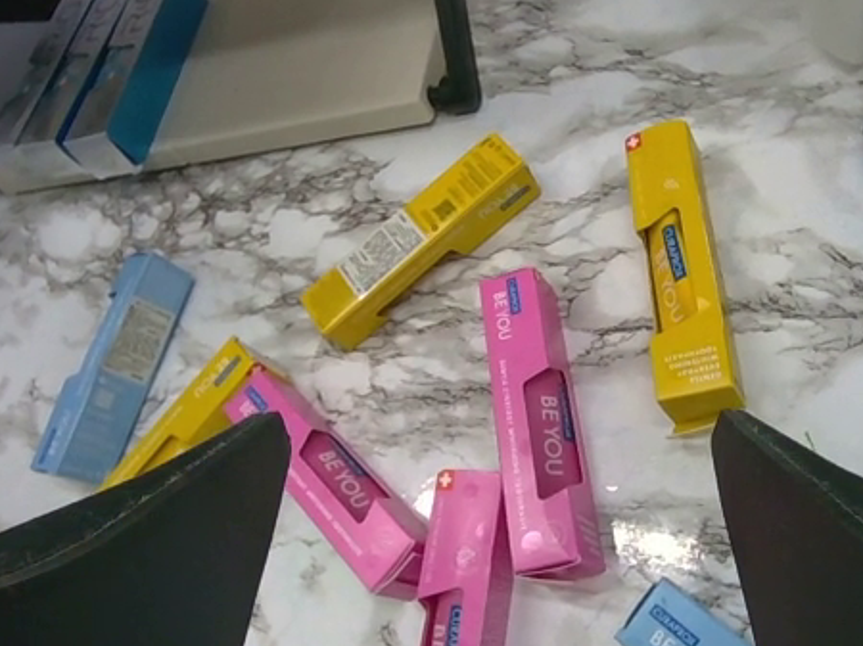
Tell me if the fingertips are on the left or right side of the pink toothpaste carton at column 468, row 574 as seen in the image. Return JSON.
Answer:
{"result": "right"}
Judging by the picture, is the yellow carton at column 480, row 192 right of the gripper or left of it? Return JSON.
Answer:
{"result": "left"}
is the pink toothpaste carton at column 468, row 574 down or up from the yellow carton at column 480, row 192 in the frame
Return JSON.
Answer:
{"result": "down"}
